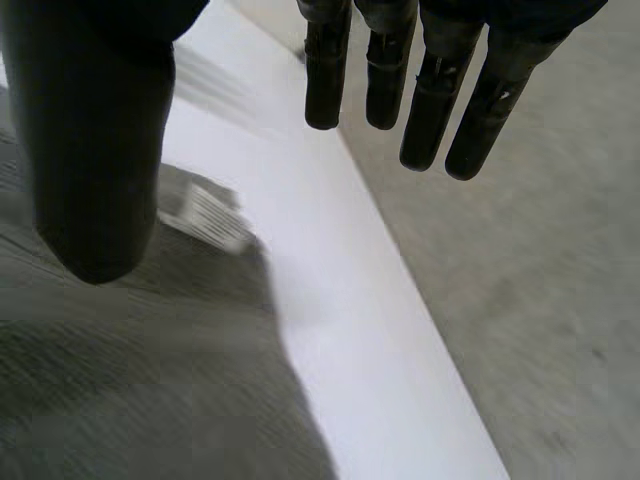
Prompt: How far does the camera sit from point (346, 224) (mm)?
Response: approximately 549 millimetres

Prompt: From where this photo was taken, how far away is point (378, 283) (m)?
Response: approximately 0.525 metres

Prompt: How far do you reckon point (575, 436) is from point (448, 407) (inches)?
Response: approximately 6.1 inches

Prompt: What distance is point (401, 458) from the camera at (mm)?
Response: approximately 372 millimetres

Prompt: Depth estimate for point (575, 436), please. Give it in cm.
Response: approximately 47.4 centimetres

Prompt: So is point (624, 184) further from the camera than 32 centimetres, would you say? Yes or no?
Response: yes

